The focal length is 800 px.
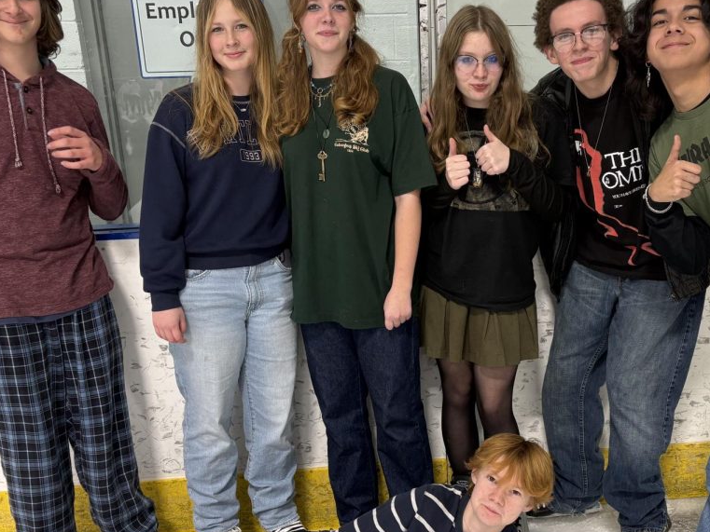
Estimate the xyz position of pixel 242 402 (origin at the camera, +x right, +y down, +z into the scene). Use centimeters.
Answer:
(-31, 38, 223)

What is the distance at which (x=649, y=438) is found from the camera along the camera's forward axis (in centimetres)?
192

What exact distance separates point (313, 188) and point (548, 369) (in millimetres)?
793

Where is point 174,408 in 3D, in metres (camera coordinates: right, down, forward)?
(-0.50, 0.40, 2.28)

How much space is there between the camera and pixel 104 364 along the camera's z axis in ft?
6.53

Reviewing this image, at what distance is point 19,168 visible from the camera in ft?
6.05

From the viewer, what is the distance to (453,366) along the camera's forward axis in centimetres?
202

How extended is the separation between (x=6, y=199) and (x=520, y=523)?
1.44m

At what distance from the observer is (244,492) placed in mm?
2312

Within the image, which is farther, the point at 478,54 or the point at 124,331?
the point at 124,331

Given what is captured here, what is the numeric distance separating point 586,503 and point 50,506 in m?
1.41

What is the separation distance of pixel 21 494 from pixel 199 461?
1.35 feet

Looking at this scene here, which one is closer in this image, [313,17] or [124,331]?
[313,17]

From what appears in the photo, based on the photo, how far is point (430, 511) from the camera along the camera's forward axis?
5.40ft

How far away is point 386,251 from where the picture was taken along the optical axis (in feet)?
6.33

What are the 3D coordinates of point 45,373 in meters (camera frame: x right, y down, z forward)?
(-0.72, 0.25, 1.94)

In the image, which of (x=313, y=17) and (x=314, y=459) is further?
(x=314, y=459)

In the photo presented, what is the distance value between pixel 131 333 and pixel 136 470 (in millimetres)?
366

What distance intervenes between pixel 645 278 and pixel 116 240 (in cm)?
135

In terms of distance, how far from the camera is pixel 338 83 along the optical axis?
187 cm

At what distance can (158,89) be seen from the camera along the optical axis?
7.30 feet
